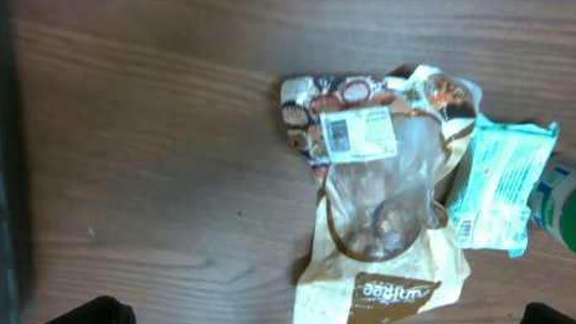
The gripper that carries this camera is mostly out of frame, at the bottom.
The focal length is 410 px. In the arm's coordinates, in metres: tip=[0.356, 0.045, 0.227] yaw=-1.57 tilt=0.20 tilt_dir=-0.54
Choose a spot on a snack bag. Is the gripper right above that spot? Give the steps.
Snack bag: at (387, 270)
Where the gripper would land: (296, 143)
Offset right in the picture ≈ 0.070 m
Offset up in the picture ≈ -0.100 m
Picture right, in the arm's axes = (cos(yaw), sin(yaw)) = (cos(-1.57), sin(-1.57)) = (0.001, -1.000)
Picture up, in the arm's axes = (-sin(yaw), cos(yaw)) = (1.000, 0.001)
Move = offset right × picture right + offset up × picture up = 0.070 × (0.001, -1.000) + (-0.100) × (1.000, 0.001) = (-0.100, -0.070) m
Target = tip + move = (0.356, 0.045) + (-0.100, -0.070) = (0.256, -0.025) m
Length of the move = √((-0.100)² + (-0.070)²) = 0.122 m
Lined up (within 0.02 m)? 0.122 ≥ 0.02, so no
